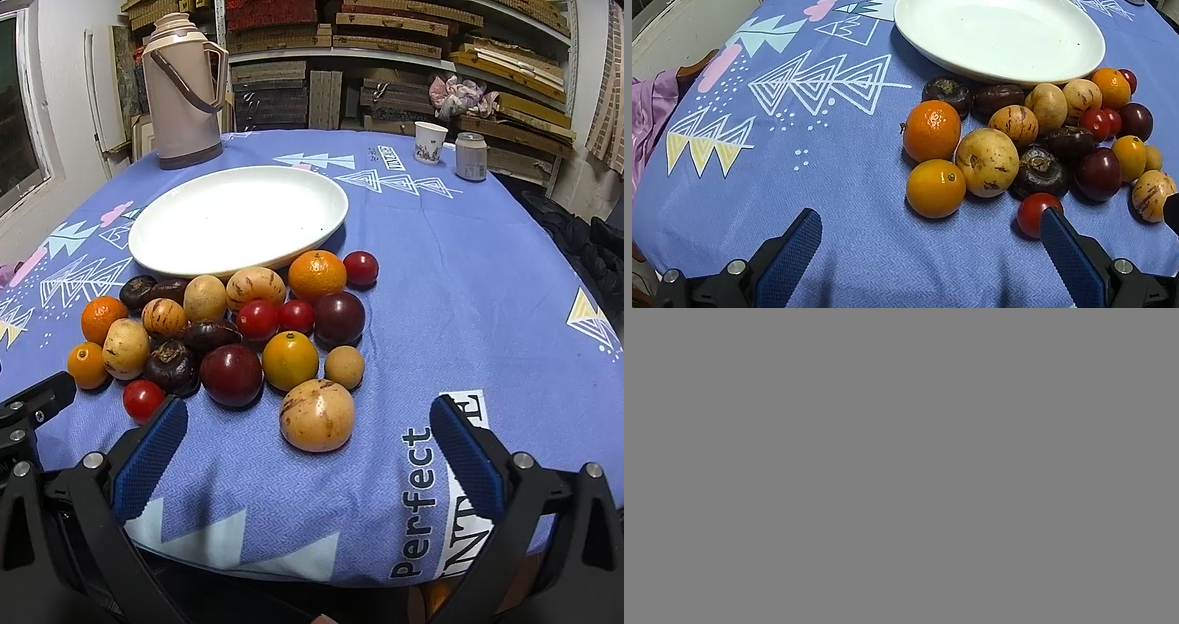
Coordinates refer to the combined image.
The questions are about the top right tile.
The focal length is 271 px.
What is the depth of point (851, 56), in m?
0.289
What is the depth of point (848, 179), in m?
0.196
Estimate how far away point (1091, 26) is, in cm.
29.0
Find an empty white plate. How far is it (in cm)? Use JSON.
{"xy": [999, 27], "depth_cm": 31.6}
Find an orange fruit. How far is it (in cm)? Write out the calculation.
Position in the image: (936, 188)
Opposite edges: (905, 189), (966, 189)
Size in pixels = 966 - 905 = 61 px
Real size: about 3.7 cm
Depth = focal length * real size / size in pixels = 271 * 3.7 / 61 = 16.4 cm
